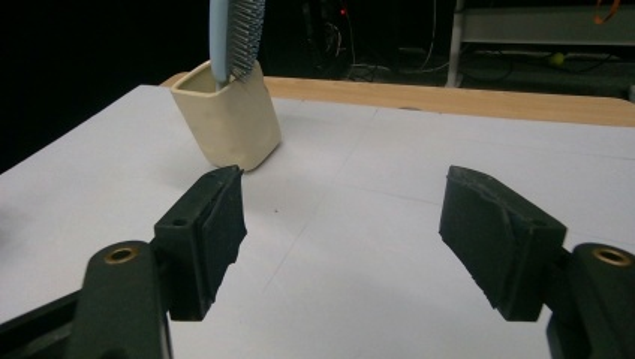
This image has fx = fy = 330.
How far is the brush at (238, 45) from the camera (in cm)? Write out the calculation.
Actual size ≈ 4.3 cm
Edges: (210, 45), (258, 45)
Size in pixels = 258 − 210 = 48 px
Distance from the camera = focal length × actual size / size in pixels = 330 × 4.3 / 48 = 29.6 cm
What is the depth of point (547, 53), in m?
1.684
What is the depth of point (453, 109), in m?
0.438
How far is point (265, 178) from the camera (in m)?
0.375
